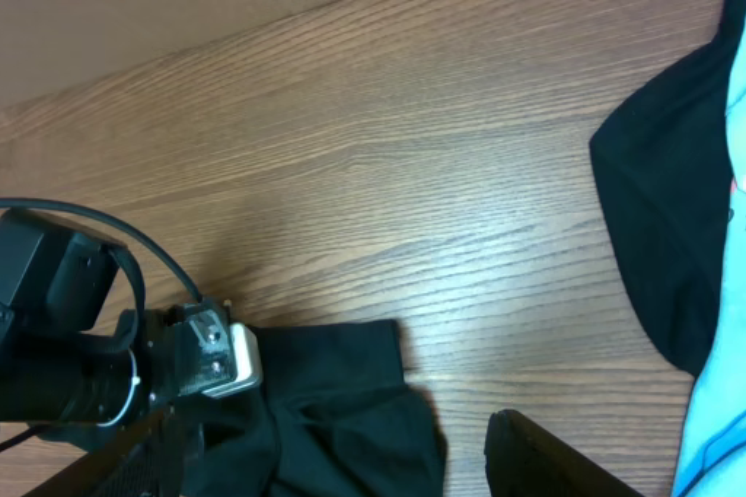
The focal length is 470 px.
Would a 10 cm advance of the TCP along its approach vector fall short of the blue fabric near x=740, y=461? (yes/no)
Yes
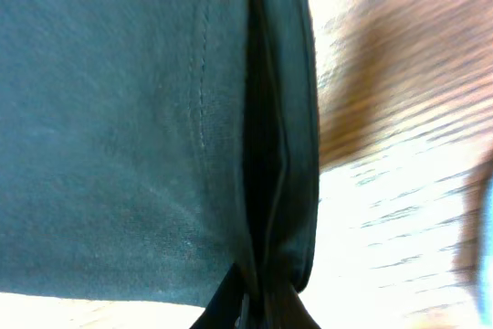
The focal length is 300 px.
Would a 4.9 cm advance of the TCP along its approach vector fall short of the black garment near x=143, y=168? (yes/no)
No
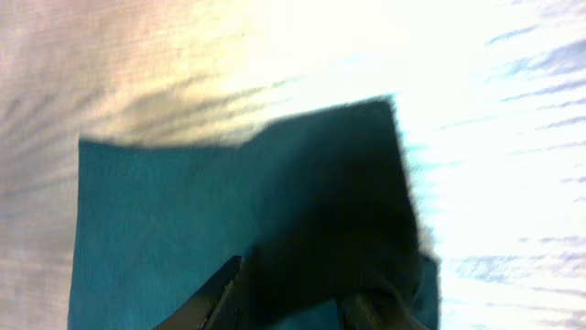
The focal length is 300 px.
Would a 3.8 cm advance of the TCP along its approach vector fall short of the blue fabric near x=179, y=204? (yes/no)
Yes
